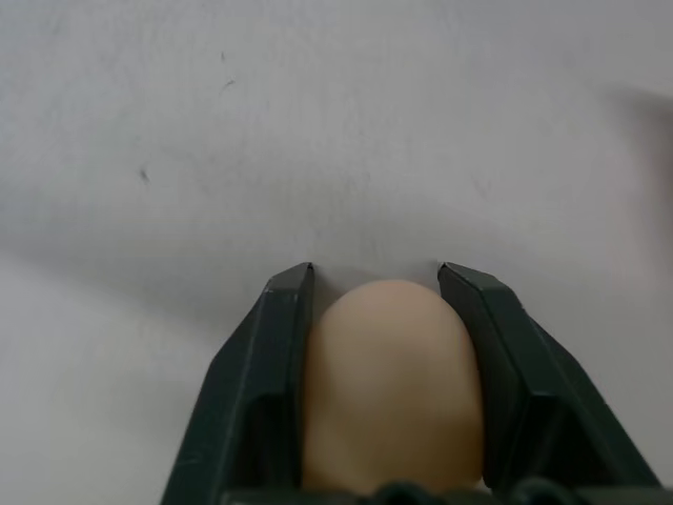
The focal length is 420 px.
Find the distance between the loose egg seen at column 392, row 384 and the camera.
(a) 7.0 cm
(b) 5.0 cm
(a)
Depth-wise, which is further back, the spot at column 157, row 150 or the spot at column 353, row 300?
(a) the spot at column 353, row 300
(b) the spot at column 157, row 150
(b)
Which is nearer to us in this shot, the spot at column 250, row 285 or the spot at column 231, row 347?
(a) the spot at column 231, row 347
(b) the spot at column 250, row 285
(a)
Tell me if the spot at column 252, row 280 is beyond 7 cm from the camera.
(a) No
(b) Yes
(b)
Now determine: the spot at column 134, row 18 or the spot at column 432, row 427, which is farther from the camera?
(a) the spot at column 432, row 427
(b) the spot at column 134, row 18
(b)
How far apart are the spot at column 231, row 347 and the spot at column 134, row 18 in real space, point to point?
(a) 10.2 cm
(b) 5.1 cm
(a)
